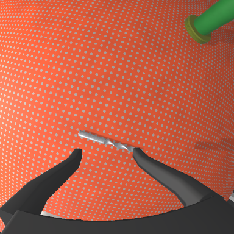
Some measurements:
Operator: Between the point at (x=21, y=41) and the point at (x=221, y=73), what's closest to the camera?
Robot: The point at (x=21, y=41).
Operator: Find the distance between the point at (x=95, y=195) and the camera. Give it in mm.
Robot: ~261mm.
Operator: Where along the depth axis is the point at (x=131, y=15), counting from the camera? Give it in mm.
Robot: ~243mm.
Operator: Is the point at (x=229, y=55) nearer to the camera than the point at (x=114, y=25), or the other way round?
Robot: The point at (x=114, y=25).
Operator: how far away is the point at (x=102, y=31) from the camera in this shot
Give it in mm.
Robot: ~237mm.
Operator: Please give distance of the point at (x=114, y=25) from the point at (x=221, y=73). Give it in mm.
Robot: ~328mm.
